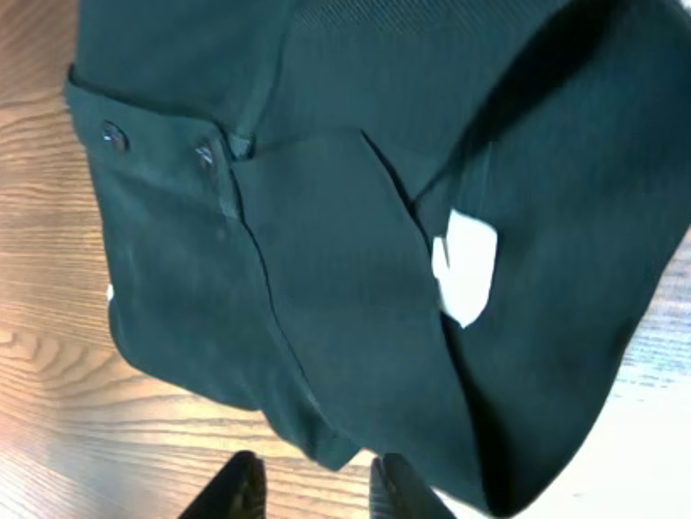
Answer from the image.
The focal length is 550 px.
Depth estimate for the dark fabric @ (307, 112), please. Report lengths in cm. 17.3 centimetres
What does the white tag @ (464, 250) measure across? Report lengths in cm. 1.8 centimetres
Along whichever side is longest, how long is the white tag @ (464, 250)? Report lengths in cm. 3.2 centimetres
Not the pixel distance, the real one: how far is the white tag @ (464, 250) from the dark fabric @ (307, 112)? Report lengths in cm. 6.5 centimetres
